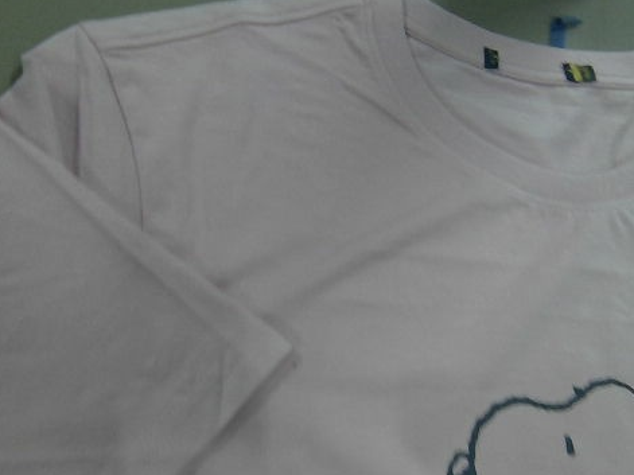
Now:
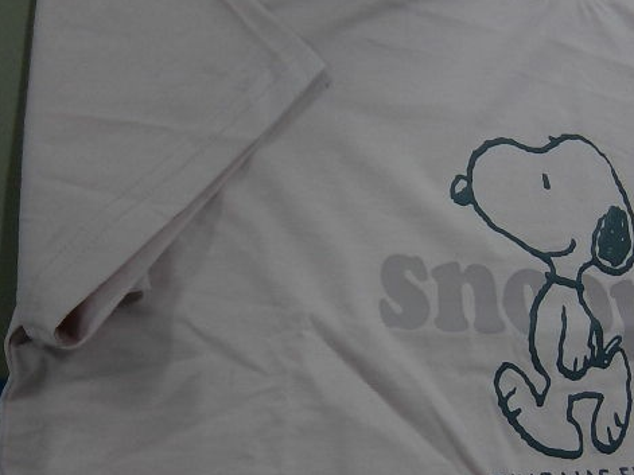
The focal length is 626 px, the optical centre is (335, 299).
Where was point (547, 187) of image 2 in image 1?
[570, 452]
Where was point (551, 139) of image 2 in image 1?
[576, 389]
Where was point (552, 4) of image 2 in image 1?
[577, 219]
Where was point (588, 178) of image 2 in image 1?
[624, 432]
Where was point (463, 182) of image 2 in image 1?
[464, 461]
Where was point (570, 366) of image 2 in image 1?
out of view
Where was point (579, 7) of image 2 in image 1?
[611, 216]
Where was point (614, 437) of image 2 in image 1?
out of view
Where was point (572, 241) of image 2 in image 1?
out of view
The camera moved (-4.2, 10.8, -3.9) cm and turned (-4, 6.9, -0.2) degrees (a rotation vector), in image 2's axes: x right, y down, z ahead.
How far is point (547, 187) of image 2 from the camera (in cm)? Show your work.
In image 1: (570, 452)
Lens distortion: small
Corrected for the turn = (570, 452) rotated by (4, -6.9, 0.2) degrees = (484, 402)
Parallax in y = 402 - 187 = 215 px
Pixels from centre = 402 - 299 = 103 px
Depth = (focal length * move down - pixels from centre * move ahead) / parallax = (626 * 10.8 - 103 * (-3.9)) / 215 = (6760.8 - (-401.7)) / 215 = 7162.5 / 215 = 33.3 cm
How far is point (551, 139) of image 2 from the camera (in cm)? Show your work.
In image 1: (576, 389)
Lens distortion: small
Corrected for the turn = (576, 389) rotated by (4, -6.9, 0.2) degrees = (491, 343)
Parallax in y = 343 - 139 = 204 px
Pixels from centre = 343 - 299 = 44 px
Depth = (focal length * move down - pixels from centre * move ahead) / parallax = (626 * 10.8 - 44 * (-3.9)) / 204 = (6760.8 - (-171.6)) / 204 = 6932.4 / 204 = 34.0 cm
